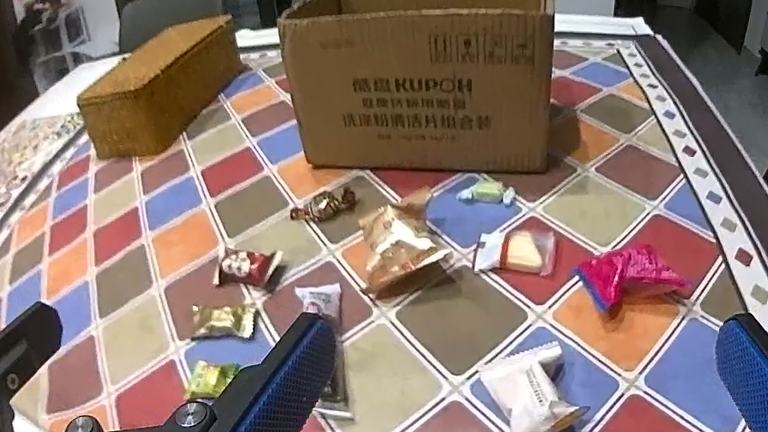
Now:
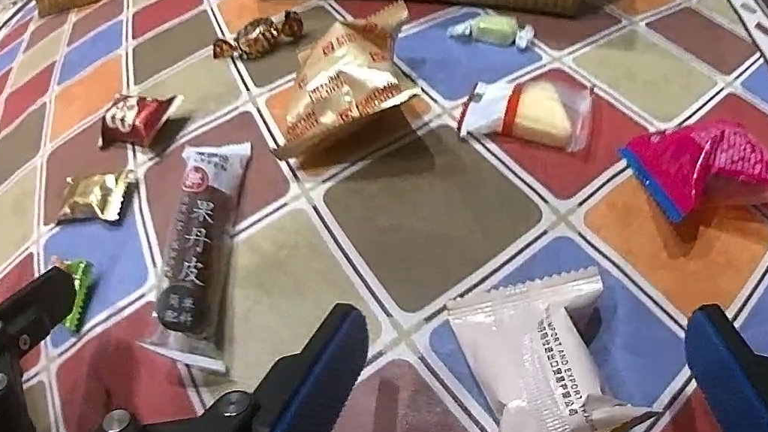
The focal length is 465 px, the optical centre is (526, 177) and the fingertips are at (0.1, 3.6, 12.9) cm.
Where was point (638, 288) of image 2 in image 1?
[587, 352]
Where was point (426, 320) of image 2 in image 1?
[467, 379]
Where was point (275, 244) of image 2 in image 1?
[370, 345]
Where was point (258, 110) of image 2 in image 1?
[338, 260]
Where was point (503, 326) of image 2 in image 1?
[508, 376]
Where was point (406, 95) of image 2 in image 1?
[441, 253]
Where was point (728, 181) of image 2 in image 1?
[638, 283]
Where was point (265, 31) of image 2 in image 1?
[330, 203]
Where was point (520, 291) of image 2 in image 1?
[517, 357]
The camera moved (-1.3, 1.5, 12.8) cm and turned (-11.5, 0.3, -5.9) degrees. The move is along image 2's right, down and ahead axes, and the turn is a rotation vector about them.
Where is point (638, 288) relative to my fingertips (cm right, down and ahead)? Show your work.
Match in image 1: (587, 352)
Lens distortion: small
Without the rotation = (587, 352) rotated by (11.5, -0.3, 5.9) degrees = (569, 257)
Parallax in x = 569 − 638 = -69 px
Pixels from centre = 569 − 526 = 43 px
Depth = (focal length × move right − pixels from centre × move ahead) / parallax = (465 × (-1.3) − 43 × 12.8) / (-69) = (-604.5 − 550.4) / (-69) = -1154.9 / (-69) = 16.7 cm
Right of the camera ≈ 4.2 cm
Down from the camera ≈ 4.1 cm
From the fingertips = (right, down, depth) − fingertips = (4.2, 4.1, 16.7) − (0.1, 3.6, 12.9) = (4.1, 0.5, 3.8) cm
Is that point where the fingertips would close? no
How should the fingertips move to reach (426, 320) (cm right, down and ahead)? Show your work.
Match in image 1: (467, 379)
Lens distortion: too large to triangulate
Depth ≈ 14.4 cm
Right of the camera ≈ -3.3 cm
Down from the camera ≈ 4.6 cm
From the fingertips = (right, down, depth) − fingertips = (-3.3, 4.6, 14.4) − (0.1, 3.6, 12.9) = (-3.4, 1.0, 1.5) cm
Is that point where the fingertips would close? maybe
